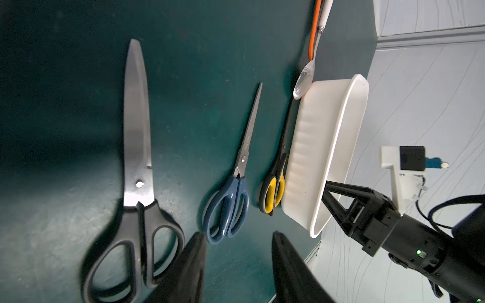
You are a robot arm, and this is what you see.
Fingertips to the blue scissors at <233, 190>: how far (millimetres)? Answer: 84 millimetres
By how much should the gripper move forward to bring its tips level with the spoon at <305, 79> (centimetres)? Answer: 19 centimetres
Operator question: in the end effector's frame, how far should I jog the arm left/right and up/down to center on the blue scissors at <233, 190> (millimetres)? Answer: Left: 7 millimetres, down: 30 millimetres
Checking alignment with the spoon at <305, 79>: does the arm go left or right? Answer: Right
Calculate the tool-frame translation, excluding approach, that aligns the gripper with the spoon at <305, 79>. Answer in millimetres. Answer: Right: 90 millimetres, up: 61 millimetres
